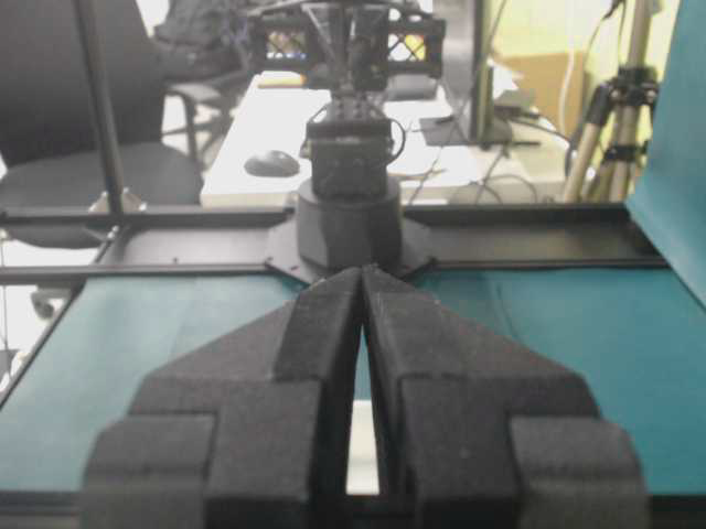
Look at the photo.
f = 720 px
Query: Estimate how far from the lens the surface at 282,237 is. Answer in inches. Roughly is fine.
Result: The surface at 282,237 sits about 33 in away.
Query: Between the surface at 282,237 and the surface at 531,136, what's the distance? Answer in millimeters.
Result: Roughly 657 mm.
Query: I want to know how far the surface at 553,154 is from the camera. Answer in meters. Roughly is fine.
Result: Roughly 1.23 m from the viewpoint.
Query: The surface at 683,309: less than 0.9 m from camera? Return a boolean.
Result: true
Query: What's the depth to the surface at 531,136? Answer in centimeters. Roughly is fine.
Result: Approximately 131 cm.
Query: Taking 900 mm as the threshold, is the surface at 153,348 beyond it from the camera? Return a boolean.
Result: false
